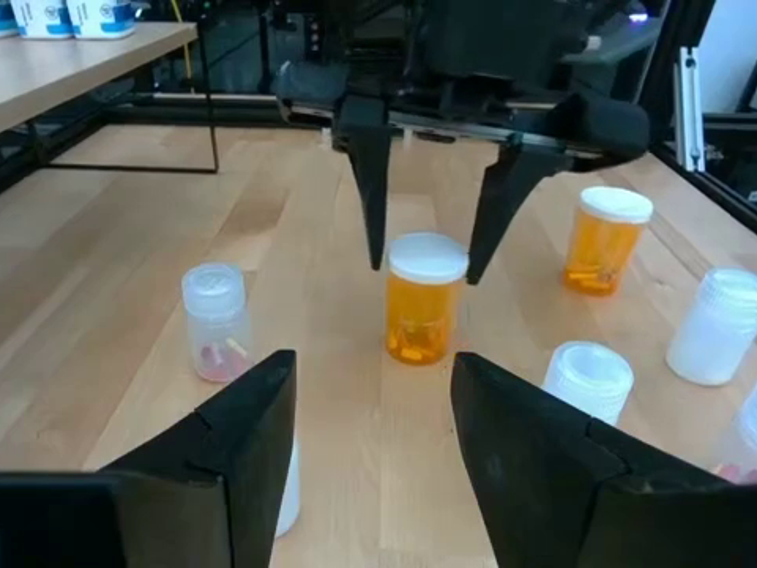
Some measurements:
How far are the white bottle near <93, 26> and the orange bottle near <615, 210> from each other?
40.0 cm
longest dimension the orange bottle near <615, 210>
7.5 cm
